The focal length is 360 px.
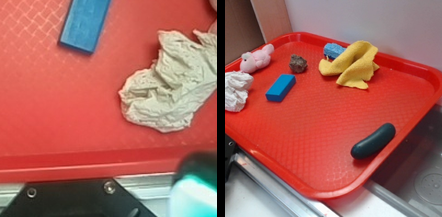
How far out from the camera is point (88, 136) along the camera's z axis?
291mm

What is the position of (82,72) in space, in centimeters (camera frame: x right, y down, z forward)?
(-2.0, -2.8, 29.0)

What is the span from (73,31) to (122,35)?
40 millimetres

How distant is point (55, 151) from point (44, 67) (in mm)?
68

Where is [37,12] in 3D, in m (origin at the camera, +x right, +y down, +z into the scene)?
(-0.056, -0.078, 0.285)

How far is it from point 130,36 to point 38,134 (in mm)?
108

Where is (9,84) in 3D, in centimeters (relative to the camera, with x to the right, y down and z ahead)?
(-7.8, -1.8, 28.2)

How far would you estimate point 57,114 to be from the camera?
0.943 feet

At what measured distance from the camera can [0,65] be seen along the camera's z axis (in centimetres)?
28.1

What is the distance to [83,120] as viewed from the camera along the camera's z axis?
0.29m

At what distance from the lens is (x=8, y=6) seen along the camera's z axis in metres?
0.28

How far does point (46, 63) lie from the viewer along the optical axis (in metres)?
0.29

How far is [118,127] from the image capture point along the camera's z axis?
0.29m

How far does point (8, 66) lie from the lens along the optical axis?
0.926 feet

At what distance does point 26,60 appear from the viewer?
284 millimetres

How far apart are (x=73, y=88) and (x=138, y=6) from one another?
0.09m
